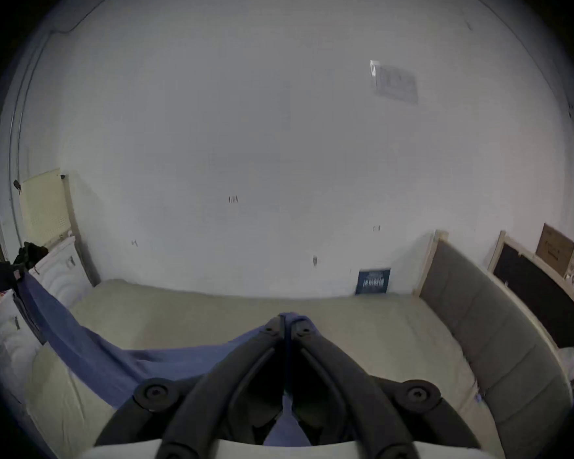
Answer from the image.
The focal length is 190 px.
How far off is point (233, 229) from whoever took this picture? 77.8 centimetres
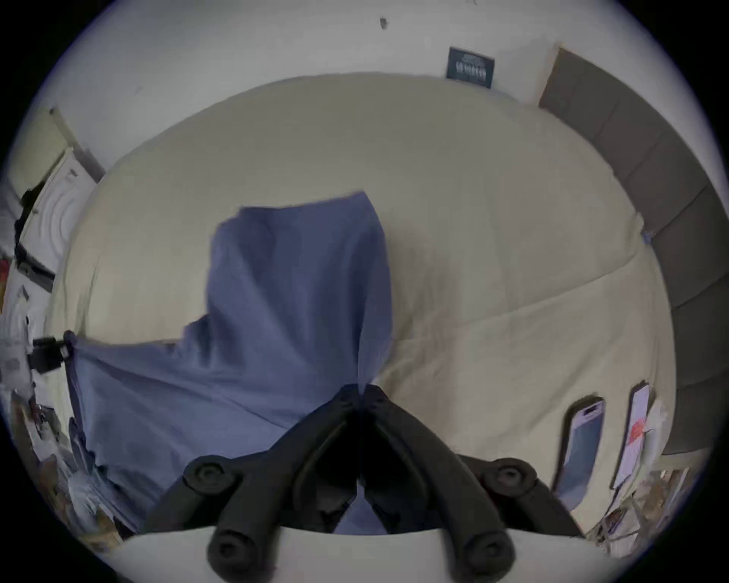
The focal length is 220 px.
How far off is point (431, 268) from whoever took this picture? 17.7 centimetres
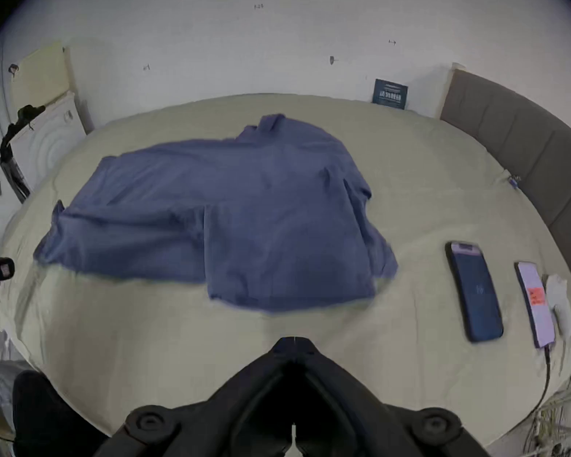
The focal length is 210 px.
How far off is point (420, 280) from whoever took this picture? 21.1 centimetres
